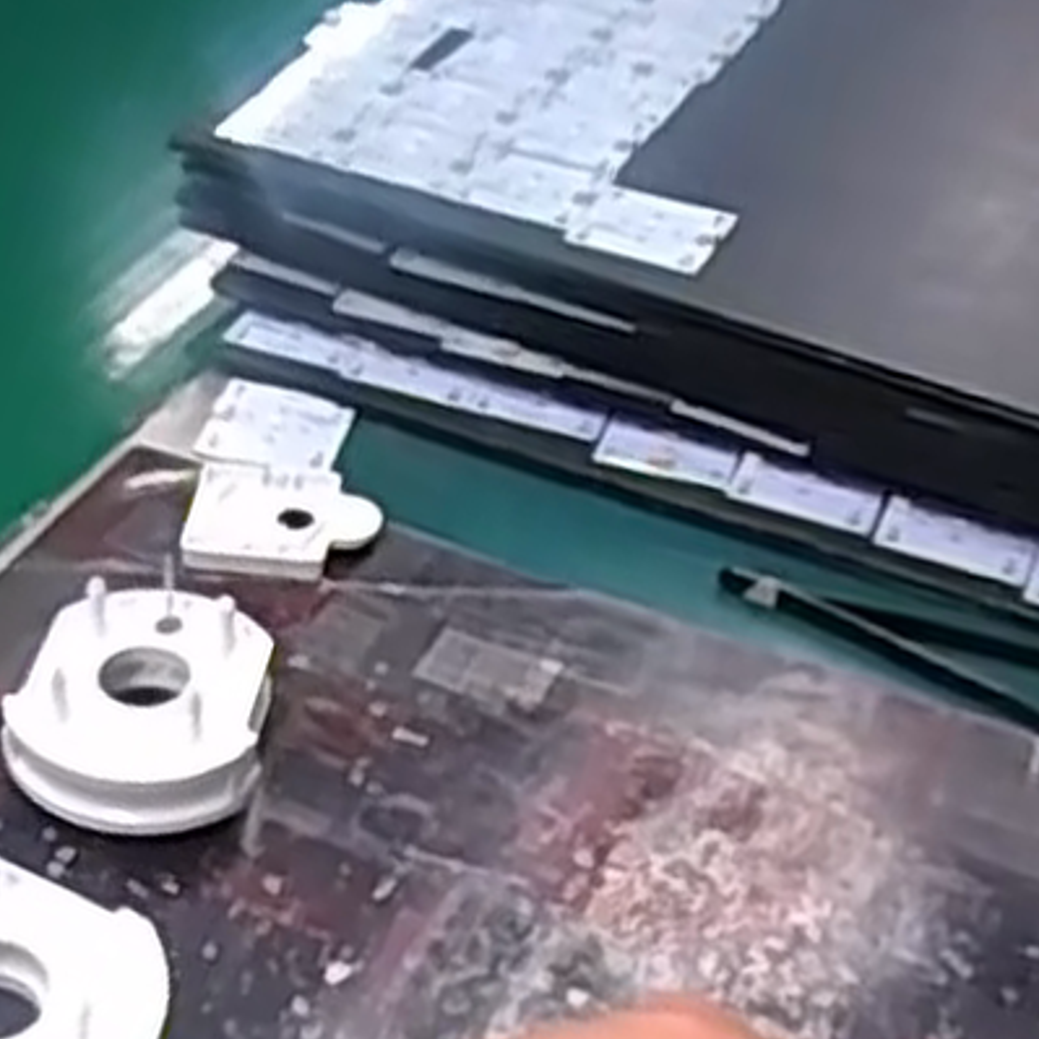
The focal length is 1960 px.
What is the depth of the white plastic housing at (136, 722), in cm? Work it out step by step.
Edge pixels: (1, 706), (270, 706)
Actual size ≈ 6.8 cm
Size in the image = 270 - 1 = 269 px
Depth = focal length * actual size / size in the image = 1960 * 6.8 / 269 = 49.5 cm
